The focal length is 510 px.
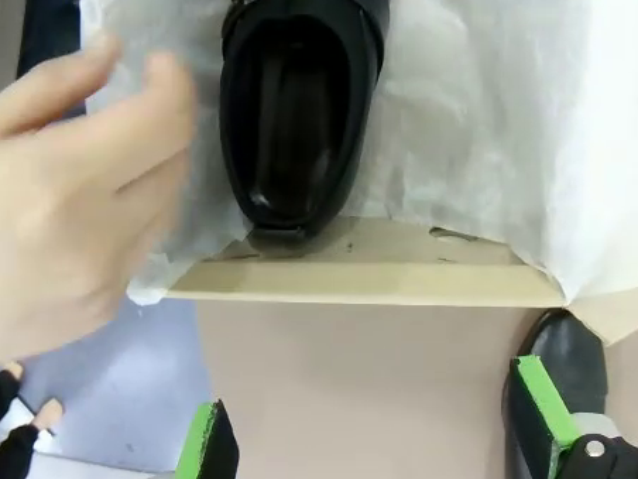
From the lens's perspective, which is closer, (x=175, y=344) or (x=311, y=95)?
(x=311, y=95)

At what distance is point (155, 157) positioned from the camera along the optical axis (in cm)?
15.9

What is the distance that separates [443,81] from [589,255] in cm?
14.1

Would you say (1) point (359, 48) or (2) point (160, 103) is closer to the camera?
(2) point (160, 103)

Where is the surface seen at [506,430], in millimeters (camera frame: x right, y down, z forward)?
(149, 148, 367)

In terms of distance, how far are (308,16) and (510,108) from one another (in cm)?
11.6

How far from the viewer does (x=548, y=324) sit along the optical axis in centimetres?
33.2

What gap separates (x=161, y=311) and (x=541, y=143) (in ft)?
4.598

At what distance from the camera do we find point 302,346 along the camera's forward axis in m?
0.385

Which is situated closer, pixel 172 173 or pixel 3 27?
pixel 172 173

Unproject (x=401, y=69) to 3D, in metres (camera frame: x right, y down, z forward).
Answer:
(0.051, -0.104, 0.302)

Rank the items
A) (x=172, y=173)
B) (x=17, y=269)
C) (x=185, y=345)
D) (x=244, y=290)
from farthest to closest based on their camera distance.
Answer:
(x=185, y=345) > (x=244, y=290) > (x=172, y=173) > (x=17, y=269)

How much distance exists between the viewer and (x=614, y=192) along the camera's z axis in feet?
0.695

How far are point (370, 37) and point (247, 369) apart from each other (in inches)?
10.87

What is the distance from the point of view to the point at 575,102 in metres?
0.189

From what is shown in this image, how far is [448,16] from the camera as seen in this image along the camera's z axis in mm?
281

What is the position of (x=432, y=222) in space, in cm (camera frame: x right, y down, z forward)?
(6.9, -1.1, 30.8)

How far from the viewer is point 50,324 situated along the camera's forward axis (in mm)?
159

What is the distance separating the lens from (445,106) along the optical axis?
30.2 cm

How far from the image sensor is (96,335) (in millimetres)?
1550

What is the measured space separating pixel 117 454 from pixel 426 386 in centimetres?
177.9

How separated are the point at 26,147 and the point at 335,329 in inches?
10.90

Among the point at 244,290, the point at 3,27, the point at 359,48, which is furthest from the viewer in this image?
the point at 3,27
